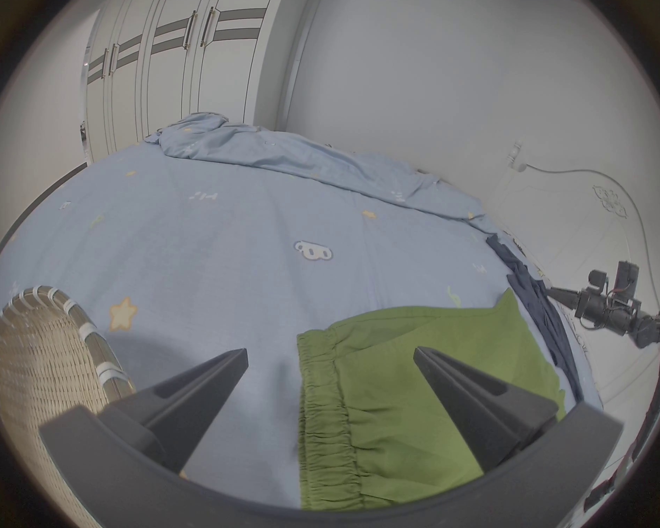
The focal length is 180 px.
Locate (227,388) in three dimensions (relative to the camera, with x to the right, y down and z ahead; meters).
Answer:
(-0.050, 0.061, 0.070)

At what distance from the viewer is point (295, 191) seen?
0.359 meters

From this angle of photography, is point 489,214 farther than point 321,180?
Yes

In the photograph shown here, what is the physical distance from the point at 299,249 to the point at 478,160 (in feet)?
5.505

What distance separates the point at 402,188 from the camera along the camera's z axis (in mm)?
491

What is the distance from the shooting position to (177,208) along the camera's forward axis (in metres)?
0.227

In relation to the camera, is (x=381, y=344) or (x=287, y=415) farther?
(x=381, y=344)

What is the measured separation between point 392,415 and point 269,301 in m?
0.145

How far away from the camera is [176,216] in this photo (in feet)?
0.701

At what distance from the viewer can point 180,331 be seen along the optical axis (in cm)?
12.1

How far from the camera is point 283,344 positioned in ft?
0.475

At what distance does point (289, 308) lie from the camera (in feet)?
0.561

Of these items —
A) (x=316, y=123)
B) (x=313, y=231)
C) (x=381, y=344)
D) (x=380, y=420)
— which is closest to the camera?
(x=380, y=420)

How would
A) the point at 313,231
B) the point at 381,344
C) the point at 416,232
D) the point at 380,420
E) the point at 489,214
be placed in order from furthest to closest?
1. the point at 489,214
2. the point at 416,232
3. the point at 313,231
4. the point at 381,344
5. the point at 380,420

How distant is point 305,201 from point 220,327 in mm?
271

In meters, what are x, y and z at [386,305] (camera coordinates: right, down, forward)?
(0.068, 0.049, 0.209)

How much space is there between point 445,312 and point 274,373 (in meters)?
0.222

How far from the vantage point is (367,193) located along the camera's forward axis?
1.495 ft

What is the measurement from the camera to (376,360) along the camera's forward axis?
0.452 feet

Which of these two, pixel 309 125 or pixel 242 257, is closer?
pixel 242 257

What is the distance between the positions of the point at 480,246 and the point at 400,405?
59.1 centimetres

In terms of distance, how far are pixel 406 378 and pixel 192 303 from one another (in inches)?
7.92

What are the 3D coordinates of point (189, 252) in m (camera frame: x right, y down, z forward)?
(-0.164, -0.013, 0.179)
